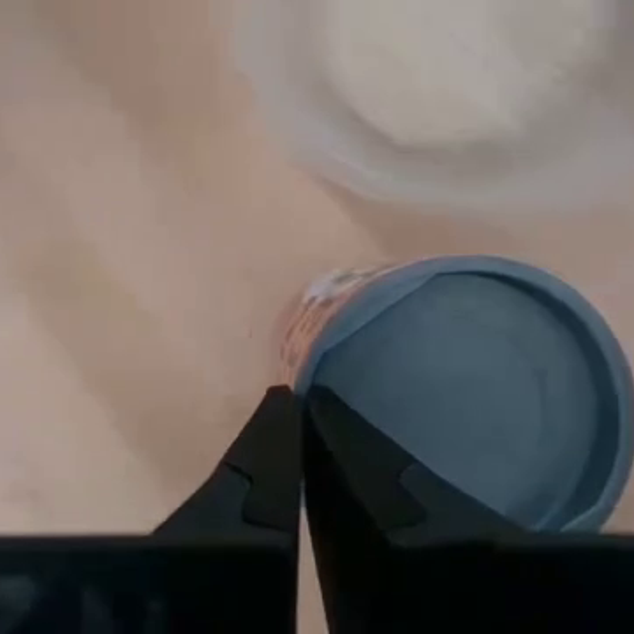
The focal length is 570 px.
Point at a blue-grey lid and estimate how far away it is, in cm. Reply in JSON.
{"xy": [469, 353], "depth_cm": 11.5}
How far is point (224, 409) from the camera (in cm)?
25.0
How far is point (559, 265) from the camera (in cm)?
21.3
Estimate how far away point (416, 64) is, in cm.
20.7
